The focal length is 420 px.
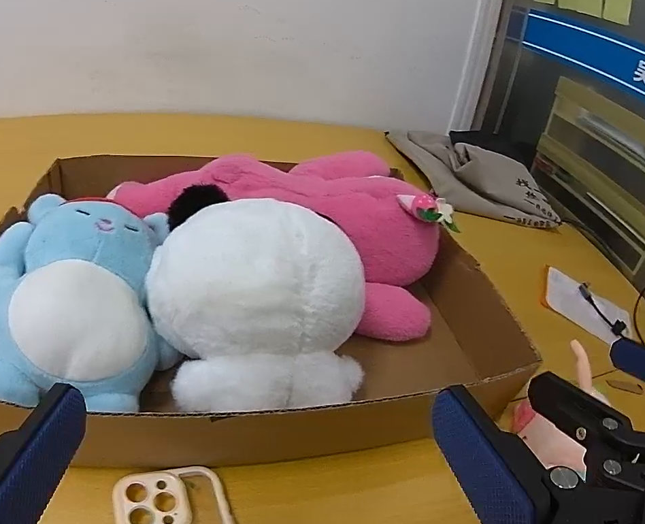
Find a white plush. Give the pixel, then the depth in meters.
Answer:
[258, 291], 0.248 meters

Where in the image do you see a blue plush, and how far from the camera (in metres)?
(68, 299), 0.227 metres

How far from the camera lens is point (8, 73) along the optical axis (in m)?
0.668

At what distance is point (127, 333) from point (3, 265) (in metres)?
0.112

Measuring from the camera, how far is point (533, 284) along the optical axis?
568mm

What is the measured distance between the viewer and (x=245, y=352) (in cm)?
25.6

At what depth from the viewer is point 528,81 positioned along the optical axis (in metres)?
0.939

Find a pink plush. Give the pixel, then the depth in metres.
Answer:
(368, 223), 0.402 metres

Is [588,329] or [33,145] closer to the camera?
[588,329]

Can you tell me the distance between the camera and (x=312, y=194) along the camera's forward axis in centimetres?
41.5

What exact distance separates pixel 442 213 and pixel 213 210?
22.4 centimetres

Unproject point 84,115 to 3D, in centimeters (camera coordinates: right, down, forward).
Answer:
(-51.6, -33.1, 77.6)

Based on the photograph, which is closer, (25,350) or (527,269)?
(25,350)

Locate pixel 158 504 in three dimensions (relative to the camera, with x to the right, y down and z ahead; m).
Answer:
(-0.102, 0.160, 0.225)

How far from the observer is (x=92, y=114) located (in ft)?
2.588

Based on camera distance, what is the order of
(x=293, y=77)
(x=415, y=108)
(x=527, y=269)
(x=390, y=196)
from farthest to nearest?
(x=415, y=108), (x=293, y=77), (x=527, y=269), (x=390, y=196)

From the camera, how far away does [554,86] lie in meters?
0.862

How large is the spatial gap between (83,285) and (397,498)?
10.58 inches

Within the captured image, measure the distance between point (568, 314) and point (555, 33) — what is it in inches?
28.82

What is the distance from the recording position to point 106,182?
1.528 feet
